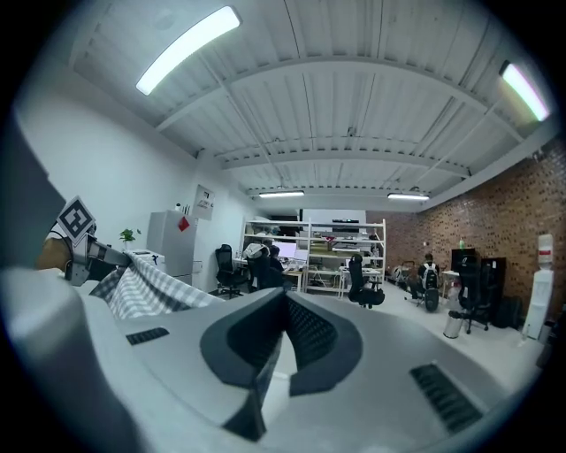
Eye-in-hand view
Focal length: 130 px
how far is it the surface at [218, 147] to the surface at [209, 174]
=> Approximately 0.55 m.
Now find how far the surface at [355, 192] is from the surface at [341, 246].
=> Approximately 1.49 m.
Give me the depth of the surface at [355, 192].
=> Approximately 3.27 m.
